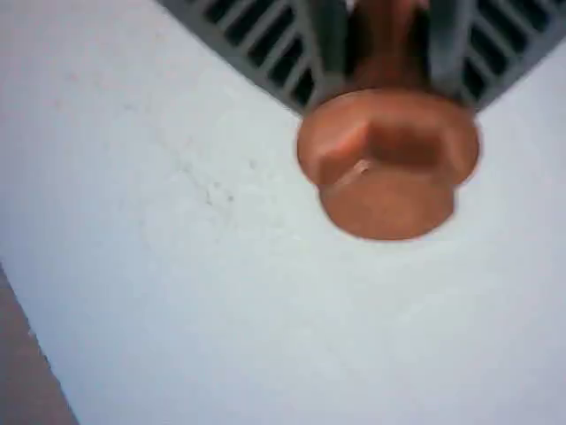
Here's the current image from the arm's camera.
Q: distance between the spot at (141, 113) and the spot at (242, 410)?
[1] 176 millimeters [2] 57 millimeters [3] 100 millimeters
1

Compare the depth of the spot at (141, 113) and the spot at (477, 397); which is closer to the camera?
[1] the spot at (141, 113) [2] the spot at (477, 397)
1

Out of the spot at (425, 332) and the spot at (242, 410), which one is the farther away?
[1] the spot at (242, 410) [2] the spot at (425, 332)
2

Say the depth of the spot at (147, 384).
[1] 875 millimeters [2] 203 millimeters [3] 422 millimeters [4] 98 millimeters
2

Which sits closer to the camera, the spot at (80, 155) or the spot at (407, 367), in this frame?
[1] the spot at (80, 155) [2] the spot at (407, 367)
1

how far apart the spot at (425, 332) and the spot at (477, 397)
[1] 7 millimeters [2] 29 millimeters [3] 14 millimeters [4] 60 millimeters
4

Using depth, how far is the spot at (80, 155) from the spot at (147, 384)?
[1] 125 millimeters [2] 47 millimeters [3] 202 millimeters [4] 77 millimeters
1

